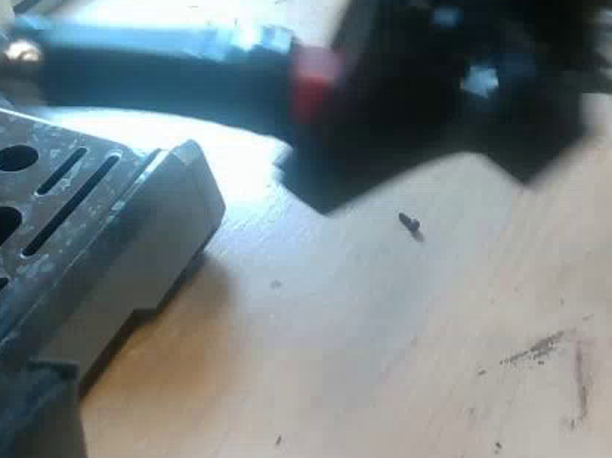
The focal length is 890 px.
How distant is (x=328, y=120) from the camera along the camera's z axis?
0.25 m

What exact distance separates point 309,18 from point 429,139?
0.37m

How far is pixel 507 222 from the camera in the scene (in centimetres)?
44.5

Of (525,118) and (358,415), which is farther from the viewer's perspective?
(358,415)

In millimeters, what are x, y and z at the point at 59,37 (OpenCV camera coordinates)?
(-73, -57, 271)

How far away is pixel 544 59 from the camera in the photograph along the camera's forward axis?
21.8 centimetres

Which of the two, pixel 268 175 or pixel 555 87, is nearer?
pixel 555 87

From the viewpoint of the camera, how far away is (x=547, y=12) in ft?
0.71

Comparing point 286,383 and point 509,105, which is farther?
point 286,383

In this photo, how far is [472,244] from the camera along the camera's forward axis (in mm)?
433

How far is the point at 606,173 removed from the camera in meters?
0.47

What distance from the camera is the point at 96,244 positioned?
0.35 meters

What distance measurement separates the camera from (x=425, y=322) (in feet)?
1.29

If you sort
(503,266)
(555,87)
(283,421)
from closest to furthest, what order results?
1. (555,87)
2. (283,421)
3. (503,266)

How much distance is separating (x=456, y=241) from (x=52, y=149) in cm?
19.2

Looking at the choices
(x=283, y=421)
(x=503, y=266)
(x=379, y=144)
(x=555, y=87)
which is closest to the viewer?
(x=555, y=87)

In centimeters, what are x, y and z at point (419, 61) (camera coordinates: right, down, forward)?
(3.0, -4.4, 23.5)

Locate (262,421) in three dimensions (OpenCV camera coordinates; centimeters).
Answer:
(-1.7, 7.6, 35.4)

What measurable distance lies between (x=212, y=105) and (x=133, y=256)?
0.12 metres

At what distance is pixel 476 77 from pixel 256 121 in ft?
0.22

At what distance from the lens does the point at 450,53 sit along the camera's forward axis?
231mm

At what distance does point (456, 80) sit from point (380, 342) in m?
0.17

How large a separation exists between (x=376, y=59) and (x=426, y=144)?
28mm
